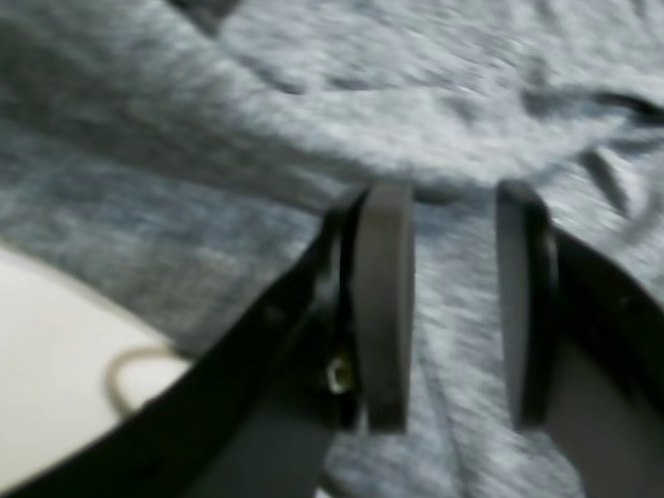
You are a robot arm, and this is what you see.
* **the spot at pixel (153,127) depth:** 18.6 cm.
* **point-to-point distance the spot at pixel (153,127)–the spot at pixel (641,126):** 16.1 cm.
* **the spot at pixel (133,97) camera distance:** 18.5 cm.
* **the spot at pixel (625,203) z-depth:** 18.5 cm.
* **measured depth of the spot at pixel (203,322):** 18.1 cm.
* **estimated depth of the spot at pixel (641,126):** 19.0 cm.
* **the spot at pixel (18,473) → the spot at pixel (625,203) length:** 19.6 cm.
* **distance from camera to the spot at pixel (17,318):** 18.2 cm.
